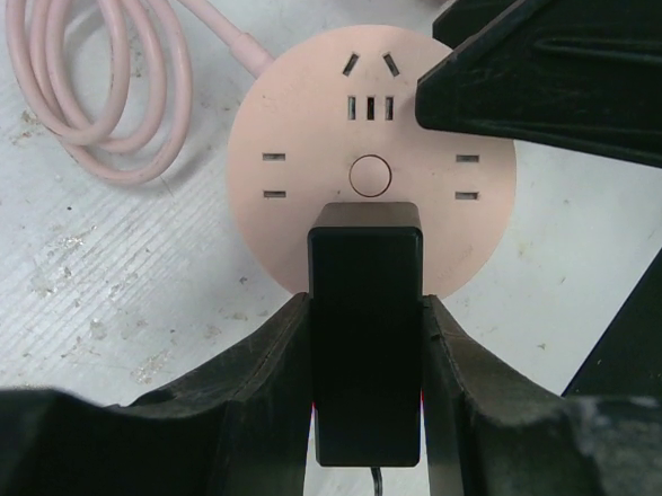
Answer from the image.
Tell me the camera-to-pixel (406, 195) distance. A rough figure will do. 0.16 metres
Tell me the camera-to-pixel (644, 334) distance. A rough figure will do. 0.36 metres
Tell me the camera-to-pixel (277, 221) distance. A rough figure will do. 0.17 metres
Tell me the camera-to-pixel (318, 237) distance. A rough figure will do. 0.13 metres
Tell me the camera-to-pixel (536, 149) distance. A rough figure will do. 0.34 metres
